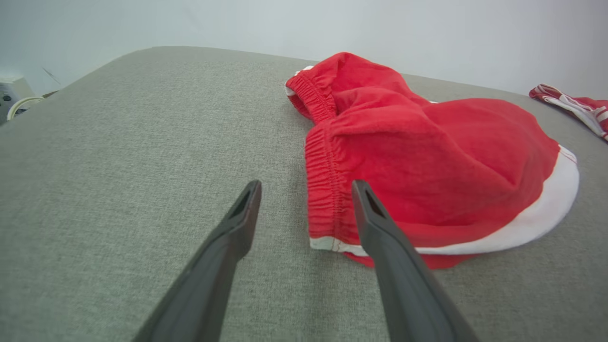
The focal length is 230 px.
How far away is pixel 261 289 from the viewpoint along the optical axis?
0.418ft

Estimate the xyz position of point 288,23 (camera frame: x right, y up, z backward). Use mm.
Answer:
(-28, 313, -507)

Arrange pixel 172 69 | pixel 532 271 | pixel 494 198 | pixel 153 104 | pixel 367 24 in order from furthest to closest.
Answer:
pixel 367 24 > pixel 172 69 > pixel 153 104 > pixel 532 271 > pixel 494 198

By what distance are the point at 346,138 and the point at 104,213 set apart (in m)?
0.161

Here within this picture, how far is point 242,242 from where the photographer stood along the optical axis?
81mm

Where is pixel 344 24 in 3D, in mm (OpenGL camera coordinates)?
(95, 310, -502)

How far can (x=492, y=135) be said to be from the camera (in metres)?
0.140

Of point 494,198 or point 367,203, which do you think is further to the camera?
point 494,198

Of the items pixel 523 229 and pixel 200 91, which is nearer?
pixel 523 229

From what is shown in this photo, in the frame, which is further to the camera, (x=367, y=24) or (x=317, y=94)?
(x=367, y=24)

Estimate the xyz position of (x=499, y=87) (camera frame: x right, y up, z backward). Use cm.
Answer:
(51.3, 20.0, -56.8)

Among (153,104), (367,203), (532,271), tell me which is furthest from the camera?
(153,104)

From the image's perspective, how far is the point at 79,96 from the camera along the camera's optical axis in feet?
0.819

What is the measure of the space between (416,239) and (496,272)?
0.237ft

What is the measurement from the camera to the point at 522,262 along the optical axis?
149 millimetres

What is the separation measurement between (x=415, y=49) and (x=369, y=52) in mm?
107

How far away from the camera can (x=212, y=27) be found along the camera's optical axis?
0.517 meters

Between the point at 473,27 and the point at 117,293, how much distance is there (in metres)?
0.718

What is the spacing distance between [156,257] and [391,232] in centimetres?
13.3

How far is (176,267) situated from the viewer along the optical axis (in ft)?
0.426

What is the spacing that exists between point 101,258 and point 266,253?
0.313 ft

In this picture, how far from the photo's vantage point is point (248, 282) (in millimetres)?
129

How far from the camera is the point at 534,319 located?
12.6 cm
